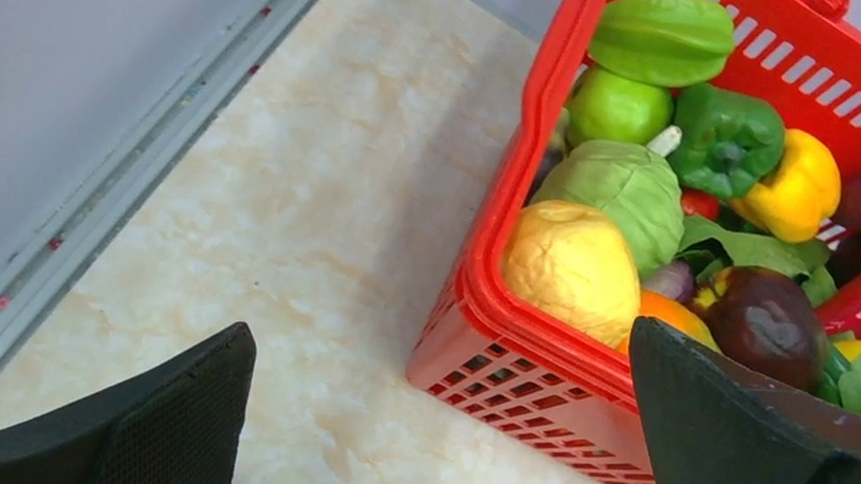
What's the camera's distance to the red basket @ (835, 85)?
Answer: Roughly 42.9 centimeters
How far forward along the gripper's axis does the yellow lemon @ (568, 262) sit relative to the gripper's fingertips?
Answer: Roughly 8.3 centimeters
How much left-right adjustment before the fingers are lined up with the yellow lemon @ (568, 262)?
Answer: Right by 5.1 centimeters
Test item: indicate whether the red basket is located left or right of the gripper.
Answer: Right
